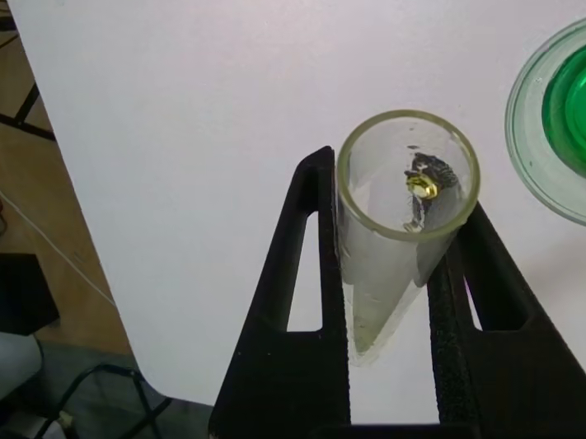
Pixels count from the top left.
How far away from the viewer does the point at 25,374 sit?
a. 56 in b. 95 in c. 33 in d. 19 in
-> b.
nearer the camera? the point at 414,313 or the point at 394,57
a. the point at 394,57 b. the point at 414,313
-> a.
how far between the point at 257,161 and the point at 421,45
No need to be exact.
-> 5 in
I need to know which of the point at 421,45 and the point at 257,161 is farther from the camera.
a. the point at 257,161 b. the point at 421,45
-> a.
